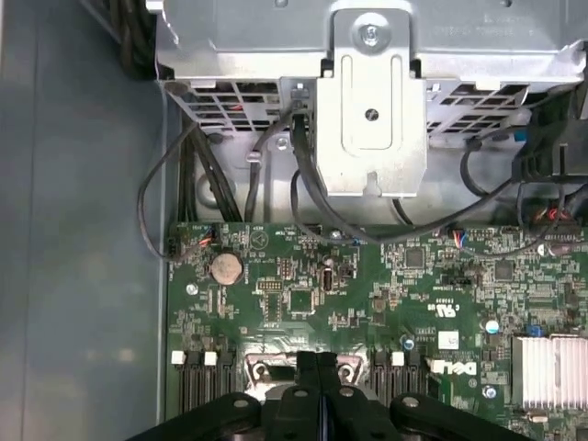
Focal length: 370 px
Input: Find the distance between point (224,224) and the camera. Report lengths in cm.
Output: 24.2 centimeters
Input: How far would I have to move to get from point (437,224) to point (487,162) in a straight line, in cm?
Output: 6.7 centimeters
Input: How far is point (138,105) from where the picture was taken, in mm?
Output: 199 millimeters
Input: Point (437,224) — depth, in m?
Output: 0.229 meters
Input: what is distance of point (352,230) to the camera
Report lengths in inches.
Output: 7.9 inches
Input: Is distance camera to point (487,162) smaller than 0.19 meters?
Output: no
